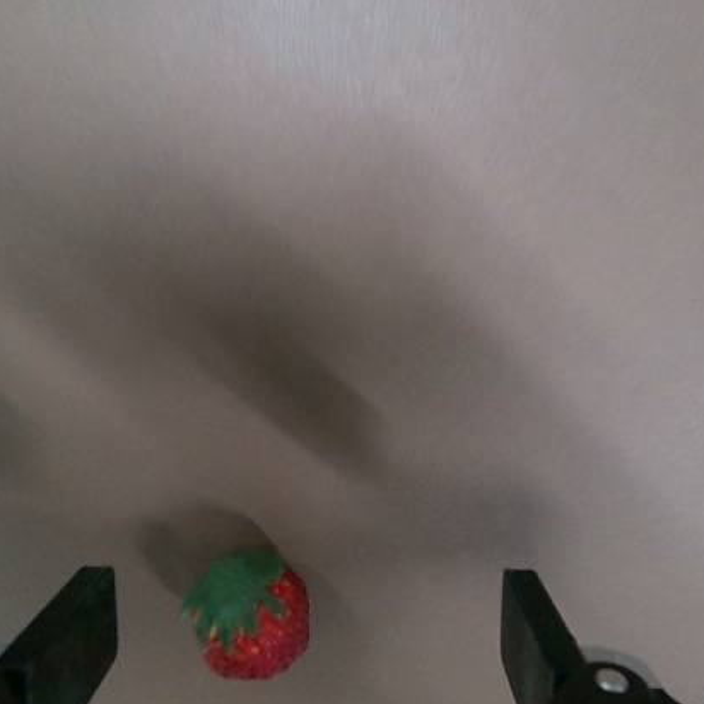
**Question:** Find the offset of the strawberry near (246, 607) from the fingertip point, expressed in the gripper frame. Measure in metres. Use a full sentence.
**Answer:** The hand-frame displacement from the fingertips to the strawberry near (246, 607) is 0.015 m to the left, 0.003 m down and 0.006 m back.

